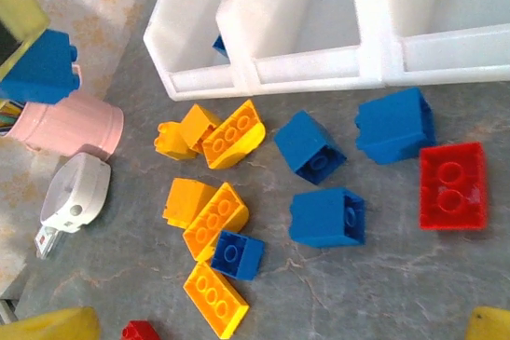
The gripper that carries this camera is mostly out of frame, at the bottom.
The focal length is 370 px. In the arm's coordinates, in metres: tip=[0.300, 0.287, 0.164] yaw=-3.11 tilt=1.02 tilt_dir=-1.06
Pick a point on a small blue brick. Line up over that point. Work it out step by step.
Small blue brick: at (311, 154)
Spot straight below the gripper: (441, 333)
Error right in the picture ≈ -0.057 m
Error up in the picture ≈ 0.116 m
Picture right, in the arm's axes = (cos(yaw), sin(yaw)) = (cos(-3.11), sin(-3.11)) = (-1.000, -0.032)
Picture up, in the arm's axes = (-sin(yaw), cos(yaw)) = (0.032, -1.000)
Move = error right · picture right + error up · picture up = -0.057 · (-1.000, -0.032) + 0.116 · (0.032, -1.000) = (0.061, -0.114) m
Goal = tip + move = (0.300, 0.287) + (0.061, -0.114) = (0.361, 0.173) m
Distance to move = √(0.061² + (-0.114)²) = 0.129 m
Already lined up (within 0.02 m)? 0.129 ≥ 0.02, so no
